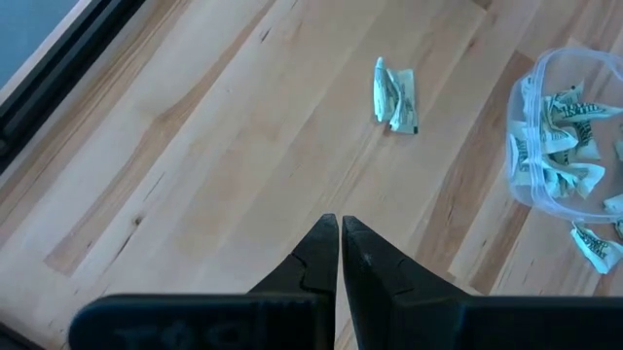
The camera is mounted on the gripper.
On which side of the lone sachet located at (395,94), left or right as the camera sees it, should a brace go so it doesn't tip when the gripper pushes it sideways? right
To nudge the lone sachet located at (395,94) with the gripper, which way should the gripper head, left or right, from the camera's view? right
